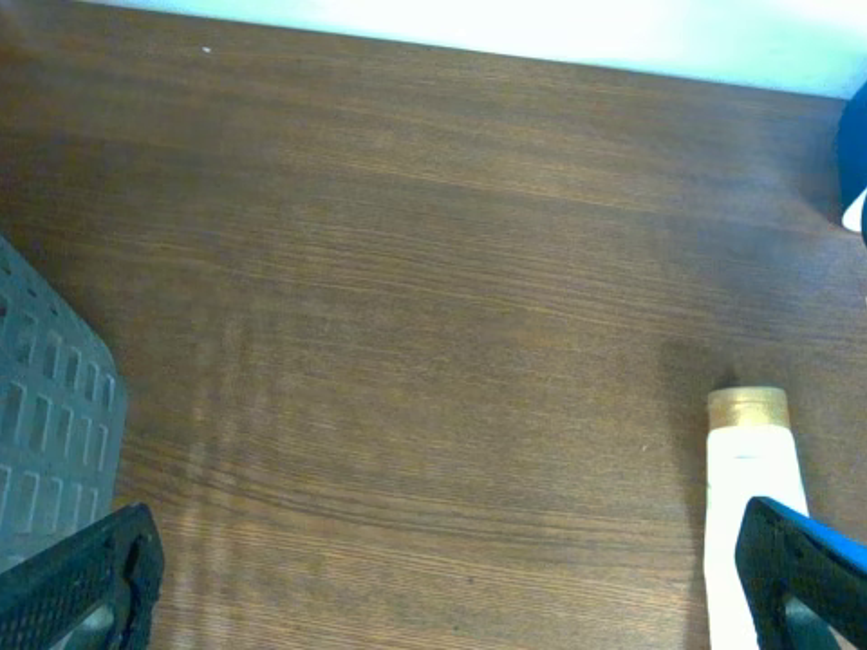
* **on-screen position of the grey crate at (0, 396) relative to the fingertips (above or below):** above
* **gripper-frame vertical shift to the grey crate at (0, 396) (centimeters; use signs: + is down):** 7.3
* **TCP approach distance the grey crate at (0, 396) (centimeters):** 15.2
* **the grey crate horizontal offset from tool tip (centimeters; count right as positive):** -20.6
